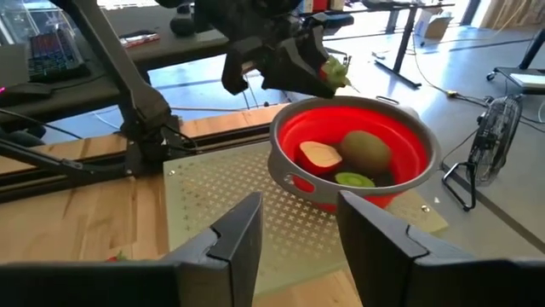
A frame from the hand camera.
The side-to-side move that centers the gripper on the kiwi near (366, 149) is 11 cm to the right.
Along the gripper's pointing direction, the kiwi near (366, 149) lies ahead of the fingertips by 25 cm.
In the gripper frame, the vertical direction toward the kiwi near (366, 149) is down.
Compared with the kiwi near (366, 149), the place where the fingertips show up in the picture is lower.
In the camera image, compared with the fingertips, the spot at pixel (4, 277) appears lower.
